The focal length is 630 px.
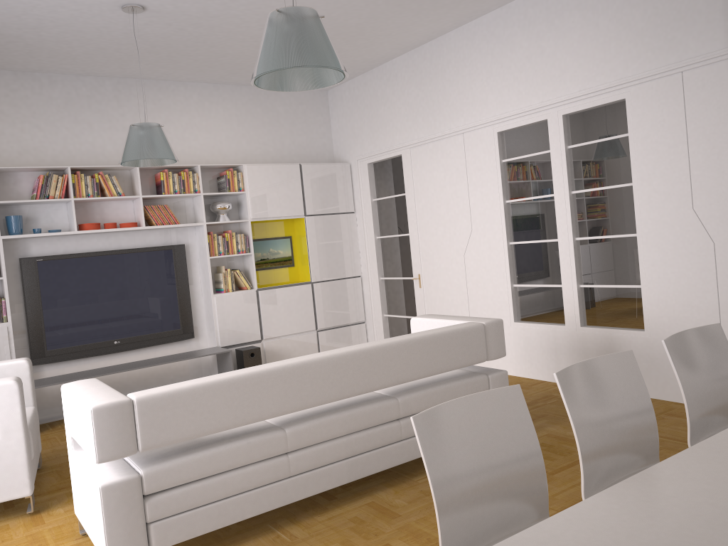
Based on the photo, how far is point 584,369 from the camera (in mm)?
2393

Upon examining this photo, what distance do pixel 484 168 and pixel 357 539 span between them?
160 inches

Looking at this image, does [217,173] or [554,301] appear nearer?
[554,301]

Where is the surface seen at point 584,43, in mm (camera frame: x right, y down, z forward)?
(1810, -1783, 5184)

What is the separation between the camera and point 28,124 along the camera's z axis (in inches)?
253

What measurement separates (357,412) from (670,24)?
358 centimetres

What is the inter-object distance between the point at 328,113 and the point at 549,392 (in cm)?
480

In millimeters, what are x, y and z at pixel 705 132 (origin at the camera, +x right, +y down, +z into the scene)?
(2414, -899, 4454)

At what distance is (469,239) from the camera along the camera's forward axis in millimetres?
6504

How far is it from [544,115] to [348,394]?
3342mm

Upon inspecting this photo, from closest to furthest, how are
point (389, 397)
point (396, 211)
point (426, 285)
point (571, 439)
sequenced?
point (389, 397) → point (571, 439) → point (426, 285) → point (396, 211)

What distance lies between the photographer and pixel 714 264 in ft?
14.7

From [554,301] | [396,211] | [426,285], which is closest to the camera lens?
[554,301]

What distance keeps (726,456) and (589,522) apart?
62 cm

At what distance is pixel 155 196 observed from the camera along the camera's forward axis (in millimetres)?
6752

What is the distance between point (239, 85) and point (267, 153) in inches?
34.9

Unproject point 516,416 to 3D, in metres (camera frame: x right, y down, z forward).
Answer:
(0.51, 0.52, 2.11)

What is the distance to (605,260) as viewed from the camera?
5.27m

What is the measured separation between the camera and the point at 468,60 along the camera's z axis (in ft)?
20.6

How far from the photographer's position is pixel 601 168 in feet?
17.1

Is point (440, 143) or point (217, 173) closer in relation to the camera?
point (440, 143)

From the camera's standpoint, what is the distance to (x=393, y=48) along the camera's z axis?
6.84 meters

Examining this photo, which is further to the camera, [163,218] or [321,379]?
[163,218]
